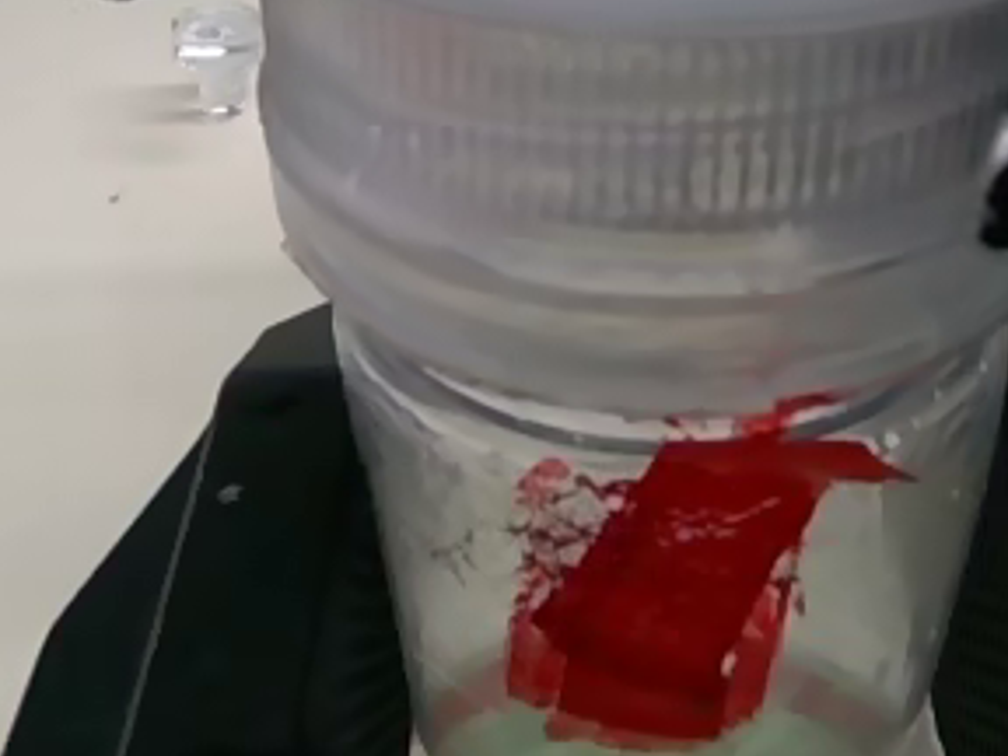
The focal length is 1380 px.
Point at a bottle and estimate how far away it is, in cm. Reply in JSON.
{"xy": [516, 183], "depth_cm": 5.3}
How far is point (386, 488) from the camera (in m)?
0.067
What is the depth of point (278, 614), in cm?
6.1
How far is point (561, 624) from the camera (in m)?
0.063
